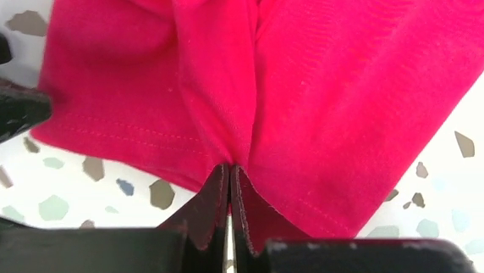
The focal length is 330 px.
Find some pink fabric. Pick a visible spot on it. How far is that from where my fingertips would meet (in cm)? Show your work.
Where the fingertips would meet: at (230, 174), depth: about 14.9 cm
Pink fabric: at (303, 54), depth: about 14.9 cm
Ahead = object depth - fingertip depth = 14.9 - 14.9 = 0.0 cm
Right of the fingertips: about 3.3 cm
Down from the fingertips: about -5.3 cm
Total distance = sqrt(ahead^2 + right^2 + down^2) = sqrt(0.0^2 + 3.3^2 + (-5.3)^2) = 6.2 cm
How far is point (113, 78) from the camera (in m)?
0.16
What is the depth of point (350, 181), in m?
0.17
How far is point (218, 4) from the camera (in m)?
0.14
